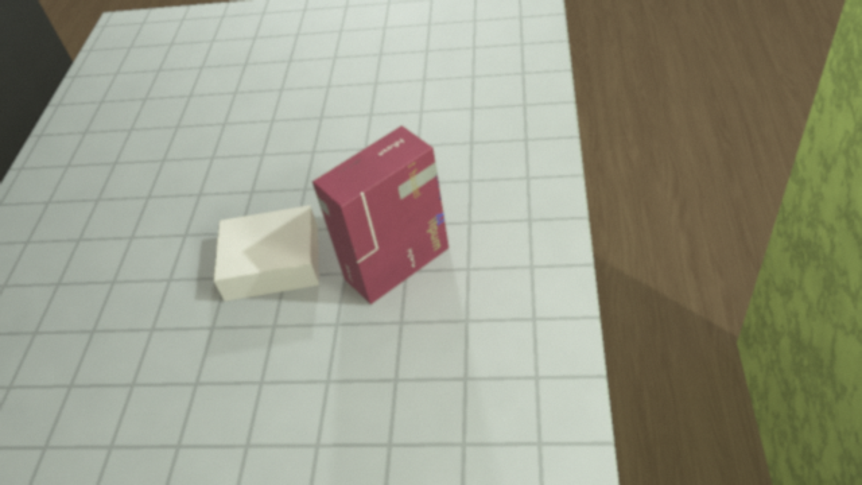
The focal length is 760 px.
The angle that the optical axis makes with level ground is 48 deg.
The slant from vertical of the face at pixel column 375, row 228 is 0 deg.
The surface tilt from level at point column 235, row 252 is 0 deg.
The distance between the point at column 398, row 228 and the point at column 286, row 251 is 10.6 centimetres.
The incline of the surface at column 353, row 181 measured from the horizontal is 0 deg.
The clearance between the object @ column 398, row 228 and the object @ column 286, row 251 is 2.1 centimetres.
